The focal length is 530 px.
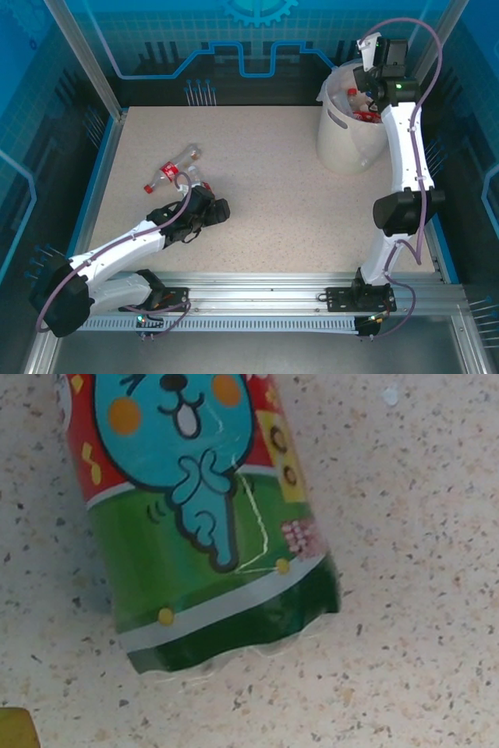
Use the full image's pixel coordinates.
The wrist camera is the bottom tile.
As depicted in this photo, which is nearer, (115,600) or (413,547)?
(115,600)

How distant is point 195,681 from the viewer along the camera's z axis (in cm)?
17.9

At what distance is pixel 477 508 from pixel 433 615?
0.050 m

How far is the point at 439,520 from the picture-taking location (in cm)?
20.6

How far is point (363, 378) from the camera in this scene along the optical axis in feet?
0.671

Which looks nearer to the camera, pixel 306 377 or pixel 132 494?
pixel 132 494

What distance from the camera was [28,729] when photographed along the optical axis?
3.79 inches

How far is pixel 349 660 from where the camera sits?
0.192m

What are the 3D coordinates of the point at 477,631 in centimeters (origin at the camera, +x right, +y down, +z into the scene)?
(9.1, 2.8, 20.6)

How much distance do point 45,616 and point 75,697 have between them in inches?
1.07

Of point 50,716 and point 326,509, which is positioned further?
point 326,509

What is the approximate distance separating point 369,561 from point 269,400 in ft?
0.276

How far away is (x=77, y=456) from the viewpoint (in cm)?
13.7

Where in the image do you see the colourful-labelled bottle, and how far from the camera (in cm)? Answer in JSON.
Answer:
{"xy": [188, 454], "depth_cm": 12.4}

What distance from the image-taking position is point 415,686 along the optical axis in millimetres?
197

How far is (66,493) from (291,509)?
0.083 metres

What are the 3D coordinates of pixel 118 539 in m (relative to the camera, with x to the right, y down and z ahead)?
(-0.031, -0.005, 0.130)

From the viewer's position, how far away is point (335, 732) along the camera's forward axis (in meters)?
0.188
